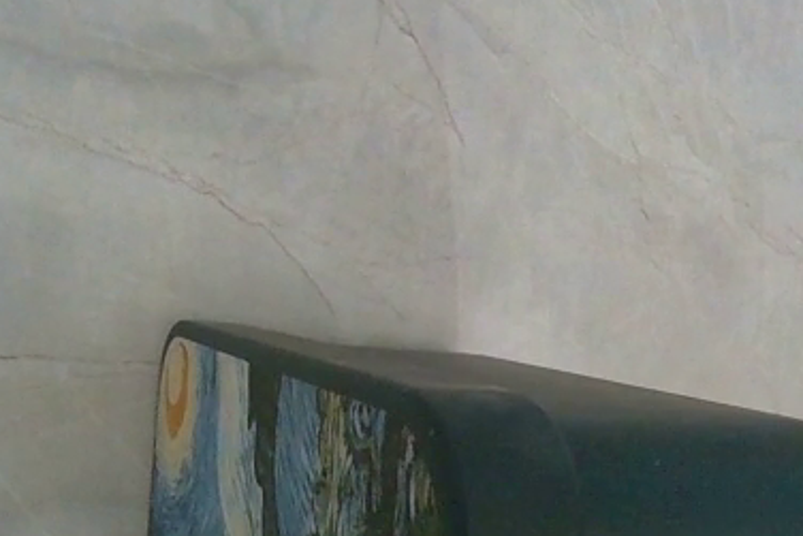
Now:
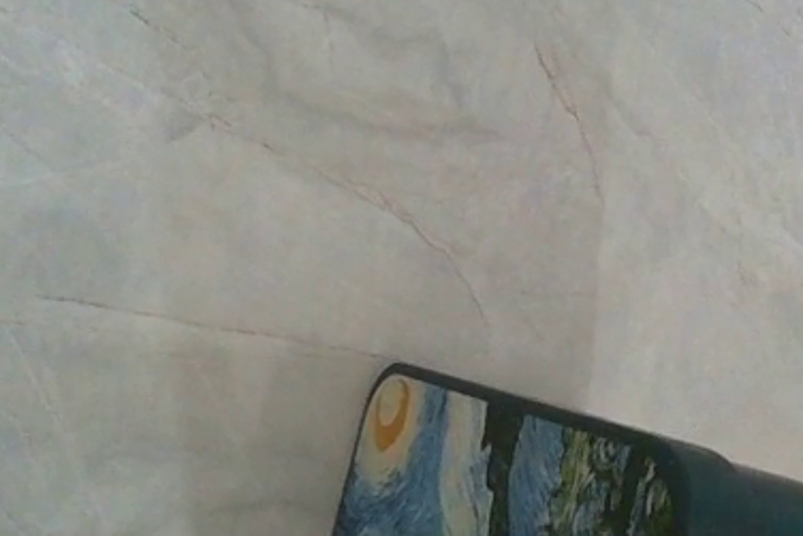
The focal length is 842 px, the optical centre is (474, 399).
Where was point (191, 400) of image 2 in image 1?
out of view
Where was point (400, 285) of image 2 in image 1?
[208, 273]
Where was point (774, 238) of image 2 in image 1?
[680, 164]
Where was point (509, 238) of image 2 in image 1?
[345, 198]
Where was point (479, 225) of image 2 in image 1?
[303, 186]
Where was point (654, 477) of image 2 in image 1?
moved
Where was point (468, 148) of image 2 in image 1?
[276, 90]
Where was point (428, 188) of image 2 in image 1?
[228, 147]
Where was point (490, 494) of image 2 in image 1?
moved
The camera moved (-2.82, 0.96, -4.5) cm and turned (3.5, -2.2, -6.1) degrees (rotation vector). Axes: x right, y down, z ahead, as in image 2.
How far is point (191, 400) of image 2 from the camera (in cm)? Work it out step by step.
Match in image 1: out of view, so can't triangulate
Depth ~ 21.3 cm
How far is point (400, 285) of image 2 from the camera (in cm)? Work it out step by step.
Match in image 1: (208, 273)
Lens distortion: small
With the camera's turn undone = (208, 273) rotated by (-3.5, 2.2, 6.1) degrees = (257, 301)
Parallax in x = 257 - 400 = -143 px
Pixels from centre = 257 - 474 = -217 px
Depth = (focal length * move right - pixels from centre * move ahead) / parallax = (842 * (-2.82) - (-217) * (-4.5)) / (-143) = (-2374.44 - 976.5) / (-143) = -3350.94 / (-143) = 23.4 cm
